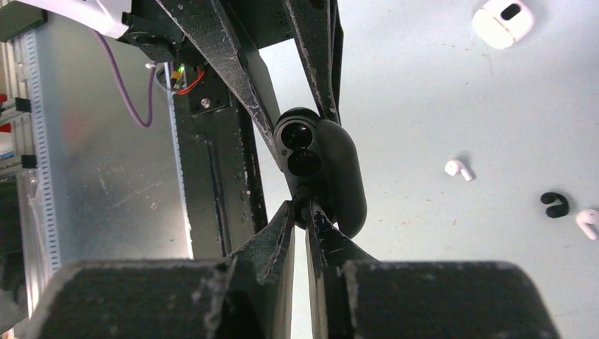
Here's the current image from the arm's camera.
Moving forward 20 centimetres along where it's aimed, does the hand stay short of the small black earbud? Reply YES or NO.
Answer: NO
Measure the sideways offset of the small black earbud from the jaws. In cm, please. A rough figure will do. Write numbers in words.
Answer: Twenty-seven centimetres to the right
